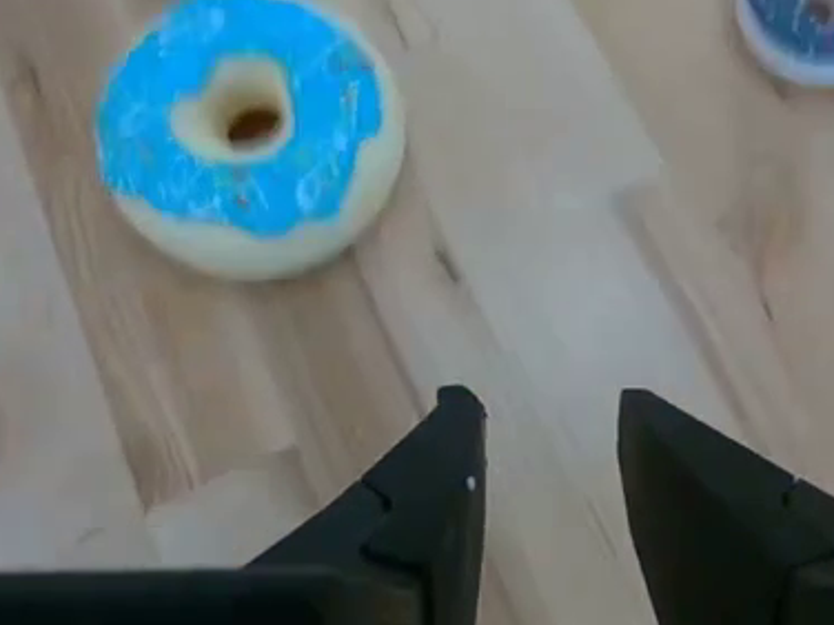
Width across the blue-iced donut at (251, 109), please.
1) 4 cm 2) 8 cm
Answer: 2) 8 cm
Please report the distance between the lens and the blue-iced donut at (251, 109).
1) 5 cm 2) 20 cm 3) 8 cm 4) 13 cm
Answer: 2) 20 cm
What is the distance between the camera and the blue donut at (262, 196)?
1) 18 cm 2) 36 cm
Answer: 1) 18 cm
